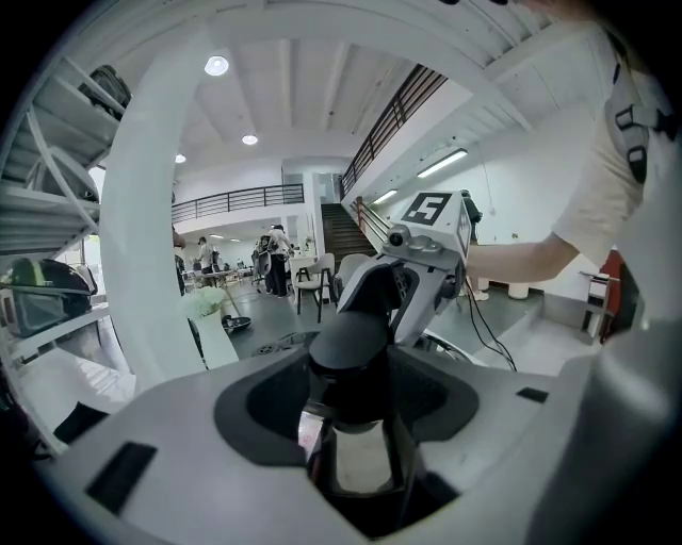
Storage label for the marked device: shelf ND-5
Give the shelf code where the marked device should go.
Shelf ND-5
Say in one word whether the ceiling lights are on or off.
On
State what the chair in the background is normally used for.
Sitting on
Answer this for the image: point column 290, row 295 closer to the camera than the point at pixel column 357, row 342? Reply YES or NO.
NO.
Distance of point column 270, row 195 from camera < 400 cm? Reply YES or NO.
NO.
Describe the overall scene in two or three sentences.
A fisheye view shows a large white indoor workspace with a staircase, a railed upper level and people standing in the background. A grey and black mechanical gripper fills the foreground, and a person's arm reaches in from the right toward a device with a black-and-white square marker. Metal shelves holding bags or cases stand on the left.
